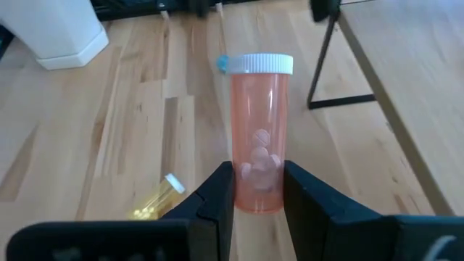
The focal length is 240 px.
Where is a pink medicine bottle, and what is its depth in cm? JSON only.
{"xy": [259, 71], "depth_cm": 9.0}
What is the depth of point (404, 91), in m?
0.15
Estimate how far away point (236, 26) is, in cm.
42.6
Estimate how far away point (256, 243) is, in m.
0.24
